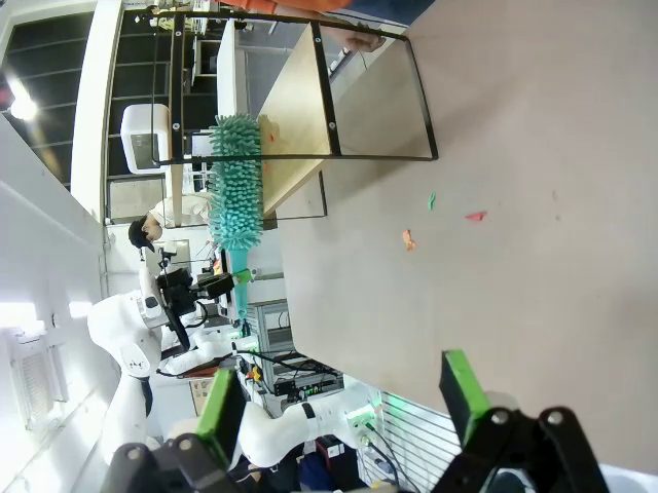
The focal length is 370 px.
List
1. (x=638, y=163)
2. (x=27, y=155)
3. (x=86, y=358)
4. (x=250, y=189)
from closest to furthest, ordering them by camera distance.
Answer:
(x=638, y=163)
(x=250, y=189)
(x=27, y=155)
(x=86, y=358)

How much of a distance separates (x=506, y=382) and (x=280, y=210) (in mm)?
910

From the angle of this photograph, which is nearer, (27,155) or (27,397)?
(27,397)

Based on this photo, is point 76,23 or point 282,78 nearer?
point 282,78

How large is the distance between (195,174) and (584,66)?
16.309ft

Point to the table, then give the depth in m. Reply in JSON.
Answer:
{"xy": [535, 257], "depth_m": 0.356}

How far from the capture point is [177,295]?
65.8cm

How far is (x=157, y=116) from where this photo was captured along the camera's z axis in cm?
44.6

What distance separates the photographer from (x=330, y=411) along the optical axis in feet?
3.191

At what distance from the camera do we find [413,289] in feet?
1.867

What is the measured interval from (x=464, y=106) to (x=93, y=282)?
5477mm

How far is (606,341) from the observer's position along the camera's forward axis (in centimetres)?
27.6

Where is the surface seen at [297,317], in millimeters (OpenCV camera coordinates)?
(-99, 198, 1127)

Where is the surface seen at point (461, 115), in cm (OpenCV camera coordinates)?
(16.8, -17.7, 43.0)

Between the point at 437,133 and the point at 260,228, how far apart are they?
0.388 metres

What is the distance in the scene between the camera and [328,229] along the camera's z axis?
2.770 ft

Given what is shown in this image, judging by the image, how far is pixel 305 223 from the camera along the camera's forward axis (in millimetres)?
979

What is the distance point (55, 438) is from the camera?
2331 millimetres
